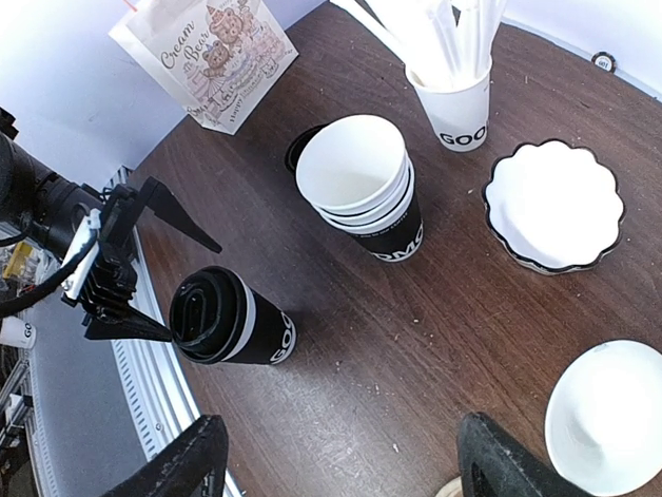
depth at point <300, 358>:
372 mm.
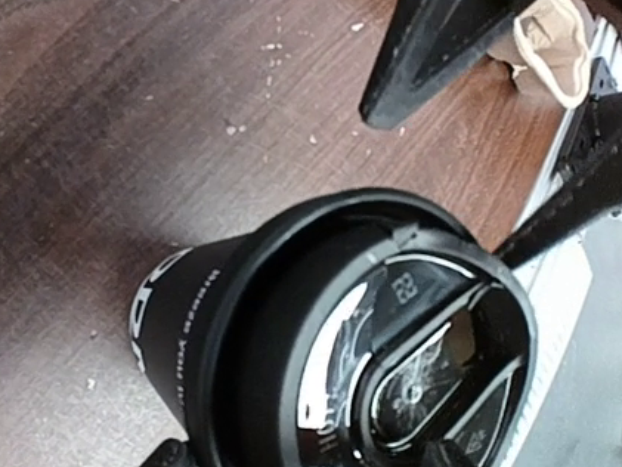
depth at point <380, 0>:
274 mm.
